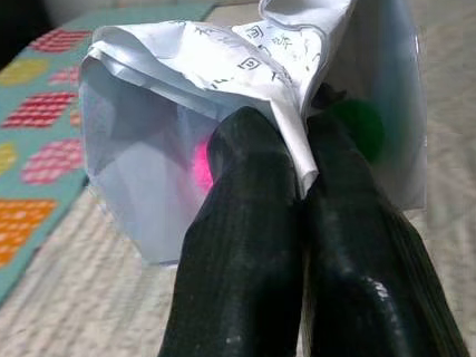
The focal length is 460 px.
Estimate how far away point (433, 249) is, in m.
0.537
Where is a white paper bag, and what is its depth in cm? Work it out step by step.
Pixel: (161, 84)
Edge pixels: (83, 133), (415, 59)
Size in the image = sqrt((415 - 83)^2 + (133 - 59)^2) = 340 px
Actual size: about 9.0 cm
Distance from the camera = focal length * actual size / size in the image = 460 * 9.0 / 340 = 12.2 cm
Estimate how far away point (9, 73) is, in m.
1.171
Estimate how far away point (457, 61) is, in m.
0.875
